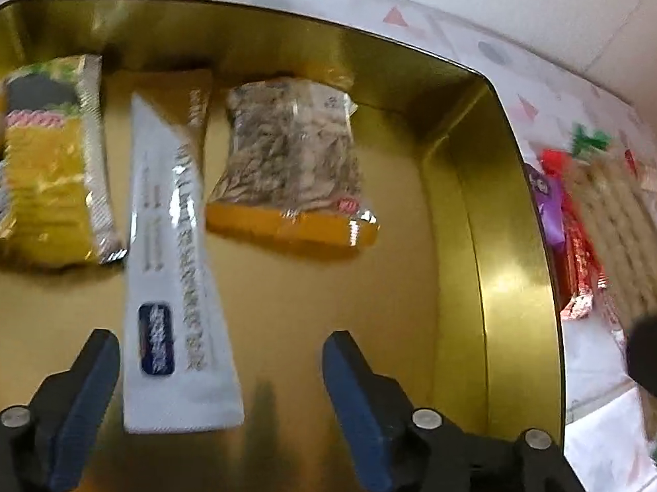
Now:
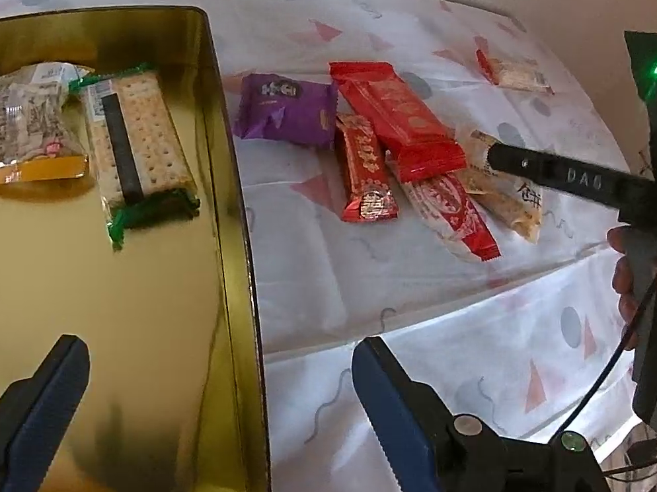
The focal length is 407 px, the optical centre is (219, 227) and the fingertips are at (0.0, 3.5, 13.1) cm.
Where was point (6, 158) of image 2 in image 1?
[278, 201]
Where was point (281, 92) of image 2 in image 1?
[539, 188]
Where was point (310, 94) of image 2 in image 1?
[554, 192]
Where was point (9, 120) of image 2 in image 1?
[290, 152]
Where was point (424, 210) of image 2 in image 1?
[607, 314]
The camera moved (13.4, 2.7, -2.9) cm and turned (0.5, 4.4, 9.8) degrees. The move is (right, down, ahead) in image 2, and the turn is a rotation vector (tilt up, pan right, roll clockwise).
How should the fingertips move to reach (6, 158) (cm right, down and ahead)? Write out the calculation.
Match in image 1: (278, 201)
Lens distortion: too large to triangulate
Depth by eye ≈ 20.7 cm
Right of the camera ≈ -12.2 cm
Down from the camera ≈ -4.0 cm
From the fingertips = (right, down, depth) − fingertips = (-12.2, -4.0, 20.7) − (0.0, 3.5, 13.1) = (-12.2, -7.5, 7.6) cm
If I closed now, would that point be between the fingertips? no
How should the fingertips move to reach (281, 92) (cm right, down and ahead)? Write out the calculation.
Match in image 1: (539, 188)
Lens distortion: too large to triangulate
Depth by eye ≈ 23.2 cm
Right of the camera ≈ 3.8 cm
Down from the camera ≈ -8.1 cm
From the fingertips = (right, down, depth) − fingertips = (3.8, -8.1, 23.2) − (0.0, 3.5, 13.1) = (3.8, -11.6, 10.1) cm
If I closed now, would that point be between the fingertips? no
